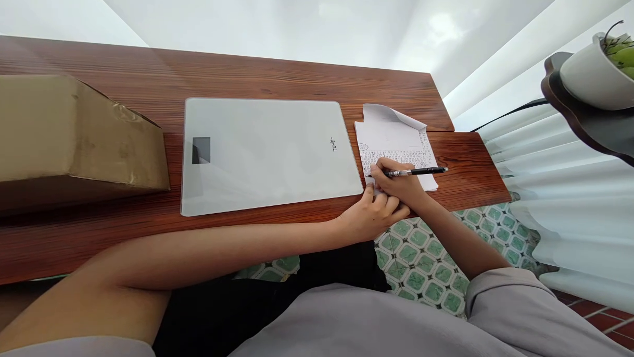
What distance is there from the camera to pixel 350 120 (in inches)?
13.66

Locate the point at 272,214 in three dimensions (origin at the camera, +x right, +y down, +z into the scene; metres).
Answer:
(-0.067, 0.076, 0.279)

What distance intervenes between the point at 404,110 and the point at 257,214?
0.427m

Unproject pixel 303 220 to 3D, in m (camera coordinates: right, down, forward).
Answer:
(-0.019, 0.089, 0.277)

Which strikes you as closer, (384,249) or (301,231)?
(301,231)

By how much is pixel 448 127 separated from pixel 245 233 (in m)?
0.510

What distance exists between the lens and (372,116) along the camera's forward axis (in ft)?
1.145

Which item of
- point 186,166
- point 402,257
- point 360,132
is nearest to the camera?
point 186,166

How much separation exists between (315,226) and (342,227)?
0.038 m

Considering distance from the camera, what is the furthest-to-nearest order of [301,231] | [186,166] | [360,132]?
[360,132] > [186,166] > [301,231]

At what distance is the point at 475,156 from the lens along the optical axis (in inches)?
13.08

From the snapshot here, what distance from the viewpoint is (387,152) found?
0.325m

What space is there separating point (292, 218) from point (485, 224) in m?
1.166

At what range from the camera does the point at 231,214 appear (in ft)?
0.929

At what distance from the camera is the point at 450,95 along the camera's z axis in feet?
1.313

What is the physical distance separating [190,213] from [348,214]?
8.61 inches

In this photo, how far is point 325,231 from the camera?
0.228 metres

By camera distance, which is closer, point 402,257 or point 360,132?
point 360,132

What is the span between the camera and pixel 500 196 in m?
0.302

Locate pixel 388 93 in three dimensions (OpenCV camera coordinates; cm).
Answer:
(17.7, -27.6, 38.0)

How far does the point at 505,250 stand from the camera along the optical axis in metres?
0.722

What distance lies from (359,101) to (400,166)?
0.243 m
